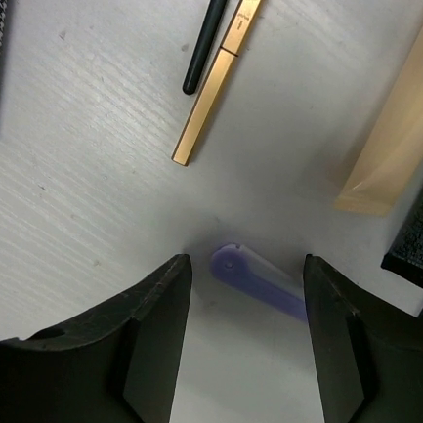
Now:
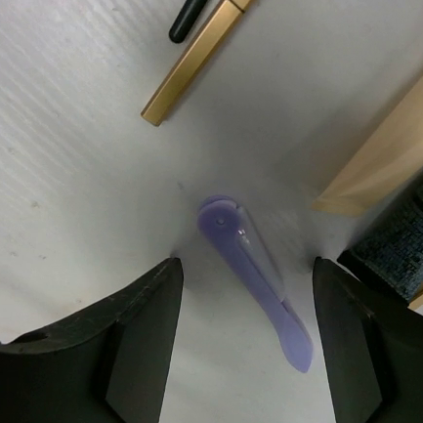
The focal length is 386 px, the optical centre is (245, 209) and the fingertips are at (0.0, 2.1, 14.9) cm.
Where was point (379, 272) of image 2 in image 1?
out of view
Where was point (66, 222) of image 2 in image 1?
[124, 275]
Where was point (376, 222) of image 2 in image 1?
[409, 217]
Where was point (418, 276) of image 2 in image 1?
out of view
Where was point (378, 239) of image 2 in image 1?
[412, 231]
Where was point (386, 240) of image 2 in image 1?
[419, 230]
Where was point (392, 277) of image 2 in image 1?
out of view
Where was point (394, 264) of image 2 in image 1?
out of view
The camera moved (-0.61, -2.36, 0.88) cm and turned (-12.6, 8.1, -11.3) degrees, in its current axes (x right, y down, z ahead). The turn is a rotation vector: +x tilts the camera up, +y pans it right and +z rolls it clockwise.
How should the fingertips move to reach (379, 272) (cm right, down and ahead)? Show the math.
Same point in image 1: out of view, so can't triangulate
Depth by eye ≈ 13.8 cm
Right of the camera = (x - centre x) × depth / focal length = (379 - 245) × 13.8 / 386 = 4.8 cm
Down from the camera = (y - centre y) × depth / focal length = (272 - 209) × 13.8 / 386 = 2.3 cm
Offset = (right, down, depth) - fingertips = (4.8, 2.3, 13.8) - (0.0, 2.1, 14.9) = (4.8, 0.2, -1.1) cm
Between the fingers? maybe
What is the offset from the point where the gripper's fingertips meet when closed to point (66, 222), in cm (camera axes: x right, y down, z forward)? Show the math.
Same point in image 1: (124, 275)
Lens distortion: small
Without the rotation = (124, 275) rotated by (12.6, -8.1, 11.3) degrees = (59, 159)
Parallax in y = 159 - 222 = -63 px
Pixels from centre = 159 - 209 = -50 px
Depth = (focal length × move down - pixels from centre × move ahead) / parallax = (386 × (-2.36) - (-50) × 0.88) / (-63) = (-910.96 - (-44)) / (-63) = -866.96 / (-63) = 13.8 cm
Right of the camera = (x - centre x) × depth / focal length = (66 - 245) × 13.8 / 386 = -6.4 cm
Down from the camera = (y - centre y) × depth / focal length = (222 - 209) × 13.8 / 386 = 0.5 cm
Offset = (right, down, depth) - fingertips = (-6.4, 0.5, 13.8) - (0.0, 2.1, 14.9) = (-6.4, -1.6, -1.1) cm
Between the fingers? no
